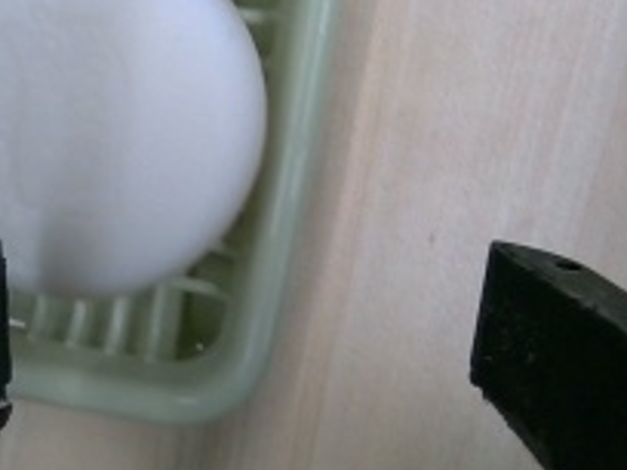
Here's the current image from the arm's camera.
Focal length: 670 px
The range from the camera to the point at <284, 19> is 5 inches.
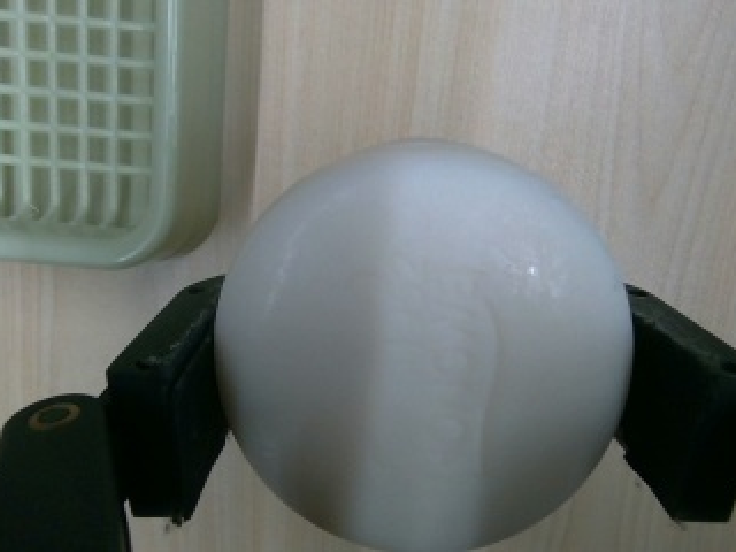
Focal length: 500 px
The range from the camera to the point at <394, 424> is 3 inches.
